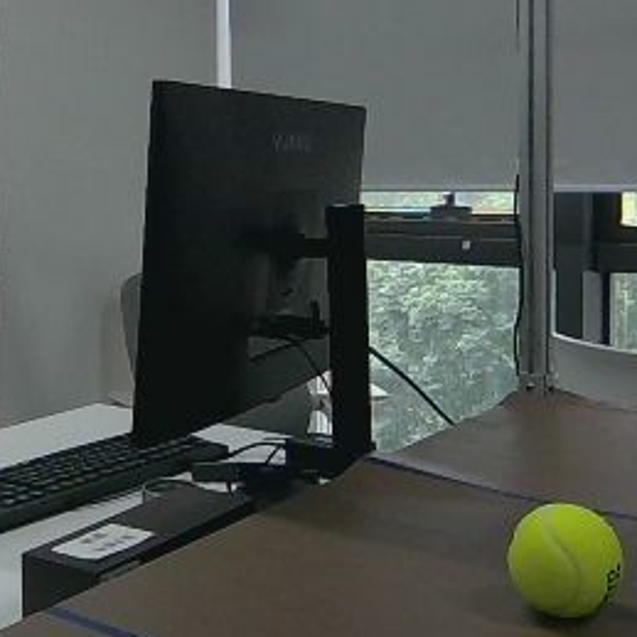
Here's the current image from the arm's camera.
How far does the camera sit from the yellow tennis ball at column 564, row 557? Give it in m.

About 0.680 meters.

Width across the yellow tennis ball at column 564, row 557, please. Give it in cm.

About 6.7 centimeters.

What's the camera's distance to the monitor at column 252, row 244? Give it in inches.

About 44.0 inches.

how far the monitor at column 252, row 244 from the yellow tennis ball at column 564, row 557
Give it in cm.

About 50.1 centimeters.

